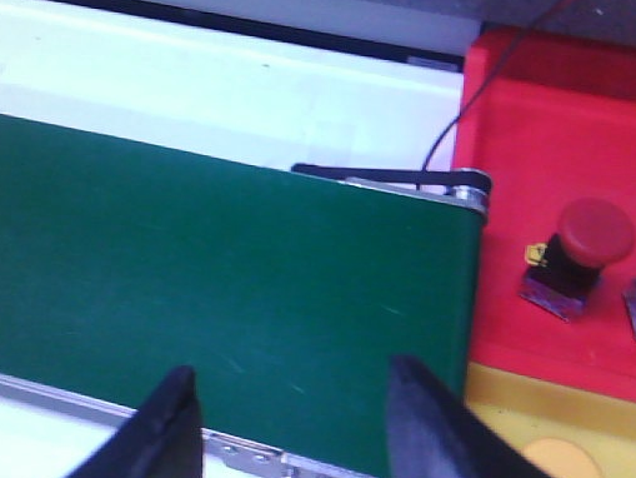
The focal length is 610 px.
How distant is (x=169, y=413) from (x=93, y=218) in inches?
10.35

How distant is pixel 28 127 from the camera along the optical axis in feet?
1.174

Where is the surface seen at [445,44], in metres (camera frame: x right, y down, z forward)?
(0.095, -0.145, 0.469)

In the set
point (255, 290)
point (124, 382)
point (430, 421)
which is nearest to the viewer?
point (430, 421)

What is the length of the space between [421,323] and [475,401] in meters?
0.079

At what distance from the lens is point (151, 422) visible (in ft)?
0.289

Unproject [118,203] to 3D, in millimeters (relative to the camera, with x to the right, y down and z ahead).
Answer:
(-111, -20, 336)

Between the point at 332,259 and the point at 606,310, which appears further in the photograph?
the point at 606,310

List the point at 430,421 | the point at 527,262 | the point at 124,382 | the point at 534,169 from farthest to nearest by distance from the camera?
the point at 534,169, the point at 527,262, the point at 124,382, the point at 430,421

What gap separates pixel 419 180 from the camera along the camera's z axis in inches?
13.89

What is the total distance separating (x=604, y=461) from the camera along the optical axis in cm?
34.3

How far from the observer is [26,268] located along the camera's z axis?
316mm

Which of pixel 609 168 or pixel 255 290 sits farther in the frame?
pixel 609 168

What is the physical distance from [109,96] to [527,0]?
301 millimetres

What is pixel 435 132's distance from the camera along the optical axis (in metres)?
0.453

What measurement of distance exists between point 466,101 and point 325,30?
134 millimetres

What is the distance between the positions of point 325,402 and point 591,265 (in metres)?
0.155

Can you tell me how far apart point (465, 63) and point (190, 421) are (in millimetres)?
405

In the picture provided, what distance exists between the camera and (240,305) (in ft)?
1.017

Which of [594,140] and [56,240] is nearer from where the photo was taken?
[56,240]

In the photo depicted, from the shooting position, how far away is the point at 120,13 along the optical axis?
50.6 cm

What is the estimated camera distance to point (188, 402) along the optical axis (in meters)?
0.096

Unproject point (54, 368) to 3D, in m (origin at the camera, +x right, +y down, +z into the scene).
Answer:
(-0.127, 0.062, 0.292)
